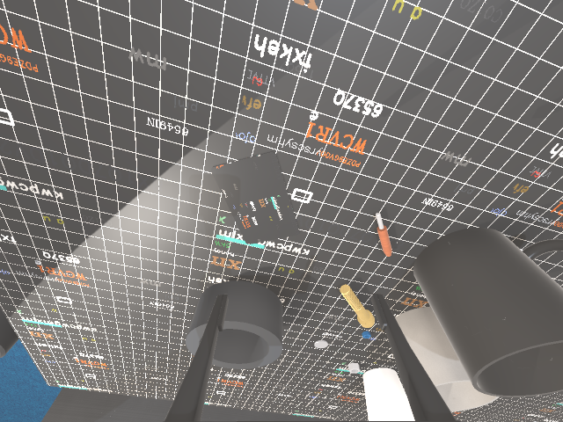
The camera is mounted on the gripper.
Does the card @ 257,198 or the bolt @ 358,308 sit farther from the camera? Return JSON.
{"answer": "bolt"}
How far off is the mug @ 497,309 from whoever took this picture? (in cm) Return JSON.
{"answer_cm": 17.3}
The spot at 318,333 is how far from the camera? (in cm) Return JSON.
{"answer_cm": 33.9}
